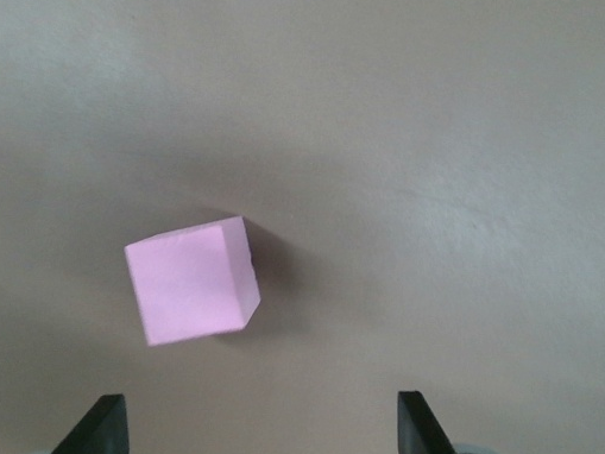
For this image, determine the depth of the spot at (113,51). (Unit: m) -> 0.317m
What's the distance from my viewpoint to the spot at (272,407) in m? -> 0.331m
Please give distance of the spot at (113,51) from the spot at (272,407). (Unit: m) -> 0.276m
Checking: how far is the spot at (528,273) from the spot at (517,290) in m? -> 0.013m
i need the depth for the spot at (257,227)
(Unit: m) -> 0.319m
Quick check: how far is the spot at (307,243) from the spot at (391,58) in m? -> 0.133m
